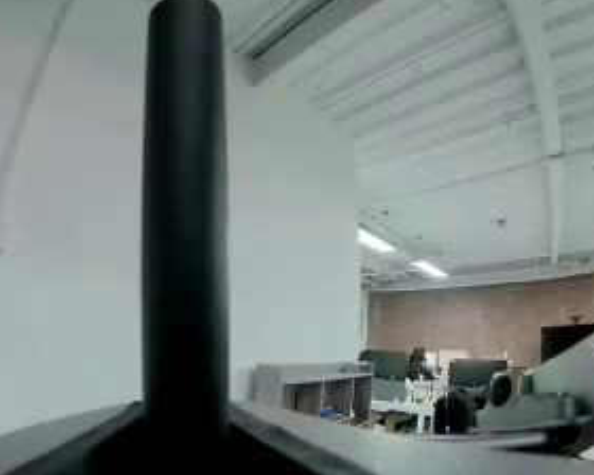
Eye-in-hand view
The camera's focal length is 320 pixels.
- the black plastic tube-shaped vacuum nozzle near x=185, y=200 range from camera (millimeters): 73
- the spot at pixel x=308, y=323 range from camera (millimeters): 1677
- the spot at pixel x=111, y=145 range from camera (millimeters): 967
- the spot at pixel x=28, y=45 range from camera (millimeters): 756
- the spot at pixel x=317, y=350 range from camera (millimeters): 1704
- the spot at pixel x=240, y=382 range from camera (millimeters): 1256
